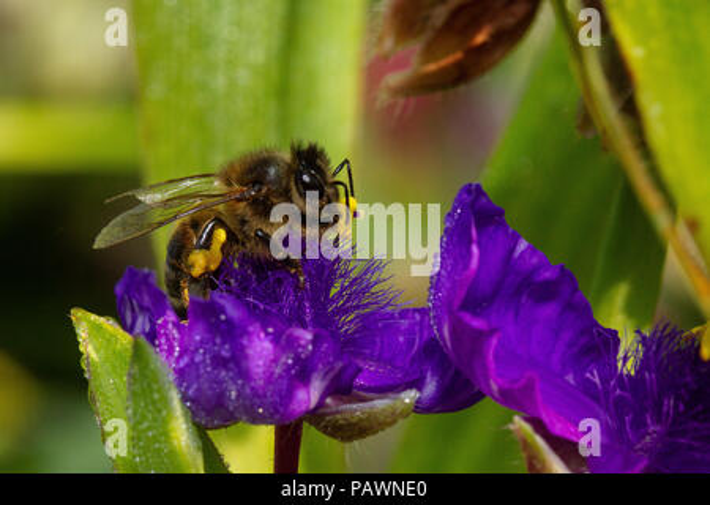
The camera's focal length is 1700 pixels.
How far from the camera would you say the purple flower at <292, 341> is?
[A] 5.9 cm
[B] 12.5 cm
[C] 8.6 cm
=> [C] 8.6 cm
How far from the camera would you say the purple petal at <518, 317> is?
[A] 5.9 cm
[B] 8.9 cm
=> [B] 8.9 cm
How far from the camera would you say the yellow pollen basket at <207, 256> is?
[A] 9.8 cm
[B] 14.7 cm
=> [A] 9.8 cm
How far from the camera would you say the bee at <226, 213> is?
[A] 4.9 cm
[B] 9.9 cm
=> [B] 9.9 cm
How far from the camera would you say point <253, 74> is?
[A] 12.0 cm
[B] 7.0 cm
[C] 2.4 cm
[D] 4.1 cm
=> [A] 12.0 cm
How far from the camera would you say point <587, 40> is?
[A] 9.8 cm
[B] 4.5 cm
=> [A] 9.8 cm
